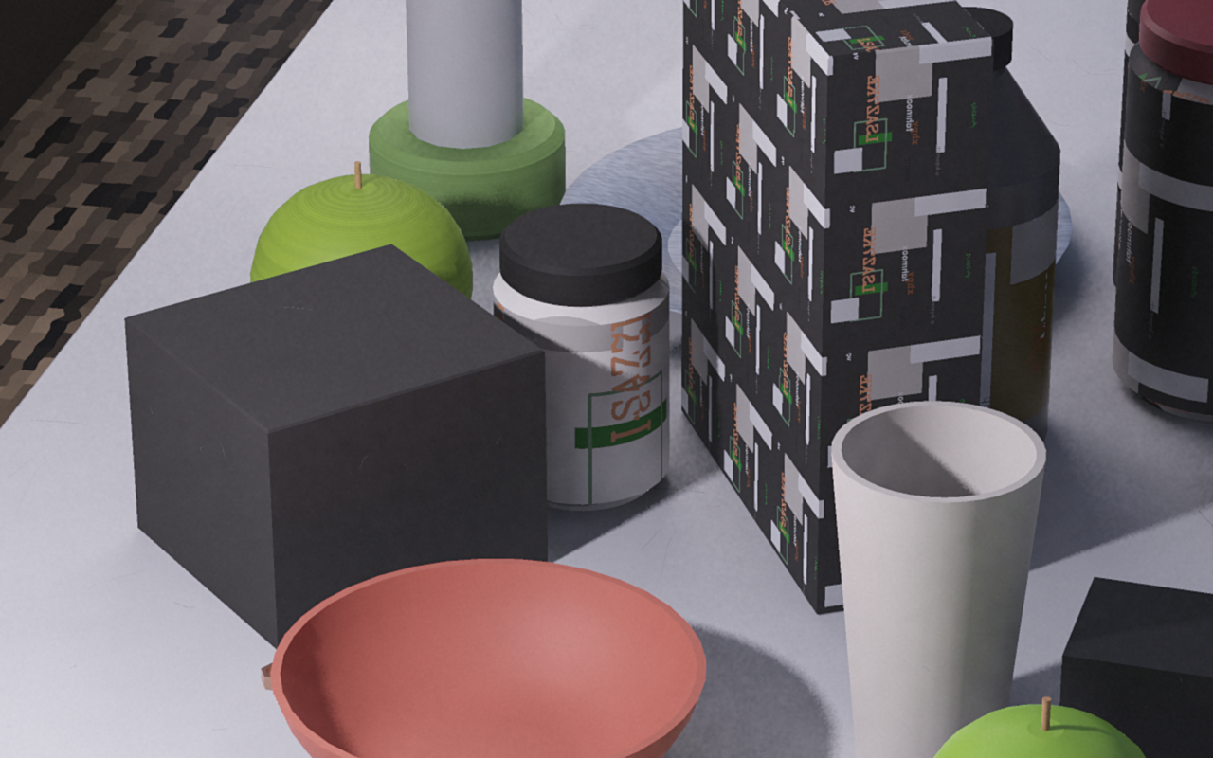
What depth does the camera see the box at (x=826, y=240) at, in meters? 1.38
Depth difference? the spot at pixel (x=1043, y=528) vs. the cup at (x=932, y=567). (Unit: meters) 0.20
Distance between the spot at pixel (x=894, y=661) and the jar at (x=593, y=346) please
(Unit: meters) 0.20
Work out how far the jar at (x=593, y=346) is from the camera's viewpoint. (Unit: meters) 1.48
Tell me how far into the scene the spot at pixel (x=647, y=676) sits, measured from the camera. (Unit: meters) 1.37
